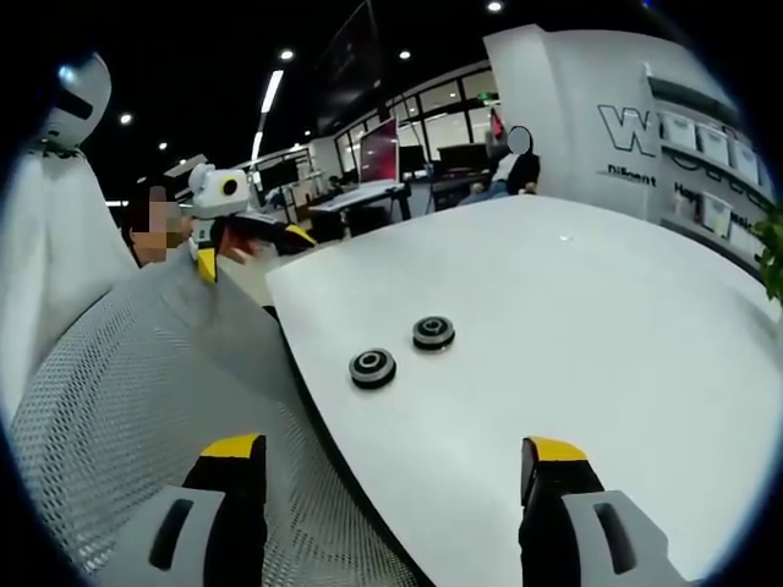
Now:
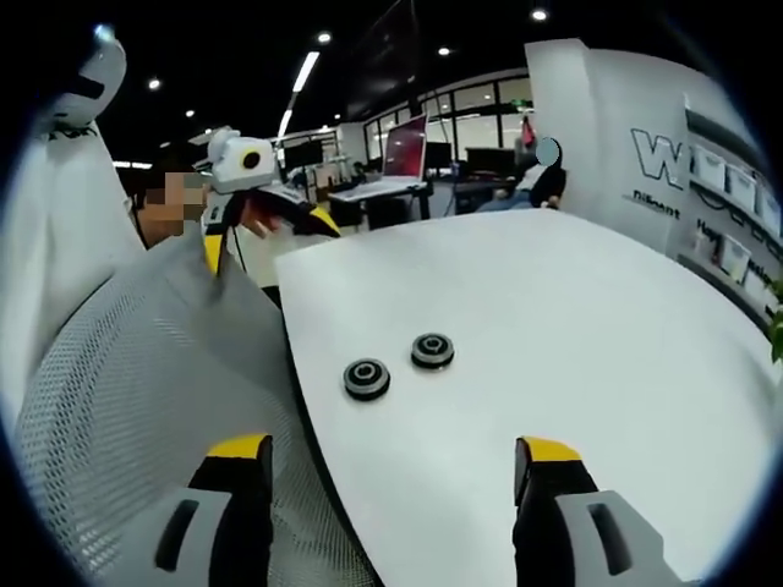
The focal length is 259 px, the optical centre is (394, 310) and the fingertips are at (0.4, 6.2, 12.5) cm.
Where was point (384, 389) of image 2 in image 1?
[391, 375]
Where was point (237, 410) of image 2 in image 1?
[241, 411]
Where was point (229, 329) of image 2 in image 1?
[226, 338]
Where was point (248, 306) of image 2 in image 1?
[243, 316]
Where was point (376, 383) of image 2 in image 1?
[381, 370]
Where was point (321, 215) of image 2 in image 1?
[300, 233]
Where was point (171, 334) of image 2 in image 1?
[172, 342]
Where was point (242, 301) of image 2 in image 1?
[237, 312]
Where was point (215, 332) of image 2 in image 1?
[214, 340]
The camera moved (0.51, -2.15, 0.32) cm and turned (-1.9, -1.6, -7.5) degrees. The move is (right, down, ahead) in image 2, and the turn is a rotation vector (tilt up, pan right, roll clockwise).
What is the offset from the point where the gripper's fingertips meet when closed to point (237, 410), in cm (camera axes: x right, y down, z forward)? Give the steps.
In image 1: (241, 411)
Lens distortion: too large to triangulate
Depth by eye ≈ 16.5 cm
Right of the camera ≈ -12.3 cm
Down from the camera ≈ 7.8 cm
Offset = (right, down, depth) - fingertips = (-12.3, 7.8, 16.5) - (0.4, 6.2, 12.5) = (-12.7, 1.6, 4.0) cm
Is that point where the fingertips would close? no
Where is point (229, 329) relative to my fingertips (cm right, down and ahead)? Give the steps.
In image 1: (226, 338)
Lens distortion: too large to triangulate
Depth by eye ≈ 22.7 cm
Right of the camera ≈ -17.0 cm
Down from the camera ≈ 2.0 cm
Offset = (right, down, depth) - fingertips = (-17.0, 2.0, 22.7) - (0.4, 6.2, 12.5) = (-17.4, -4.2, 10.2) cm
Is that point where the fingertips would close? no
